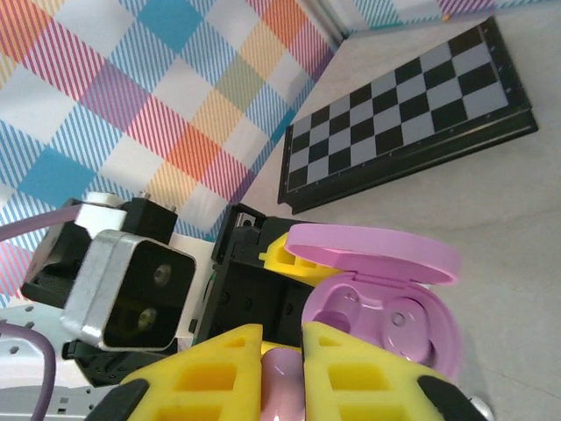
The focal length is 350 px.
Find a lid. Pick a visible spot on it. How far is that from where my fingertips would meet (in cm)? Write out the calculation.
Where the fingertips would meet: at (281, 341), depth ~ 9.3 cm
Lid: at (384, 253), depth ~ 9.7 cm
Forward = object depth - fingertip depth = 9.7 - 9.3 = 0.4 cm
Right of the fingertips ~ 2.9 cm
Down from the fingertips ~ -2.3 cm
Distance = sqrt(forward**2 + right**2 + down**2) = sqrt(0.4**2 + 2.9**2 + (-2.3)**2) = 3.7 cm
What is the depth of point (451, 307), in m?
0.361
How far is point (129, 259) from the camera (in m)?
0.123
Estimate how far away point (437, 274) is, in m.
0.107
